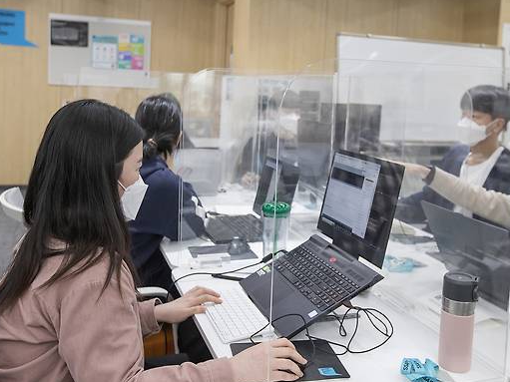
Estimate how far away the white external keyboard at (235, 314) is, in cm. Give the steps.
Opposite edges: (222, 286), (265, 338)
True size ≈ 17.4 cm
Size in pixels = sqrt((265 - 222)^2 + (338 - 286)^2) = 67 px
Focal length ≈ 590 px
Distance from the camera = focal length * true size / size in pixels = 590 * 17.4 / 67 = 153.2 cm
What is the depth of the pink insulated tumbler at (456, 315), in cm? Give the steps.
Opposite edges: (462, 272), (452, 372)
True size ≈ 21.8 cm
Size in pixels = sqrt((462 - 452)^2 + (372 - 272)^2) = 100 px
Distance from the camera = focal length * true size / size in pixels = 590 * 21.8 / 100 = 128.6 cm
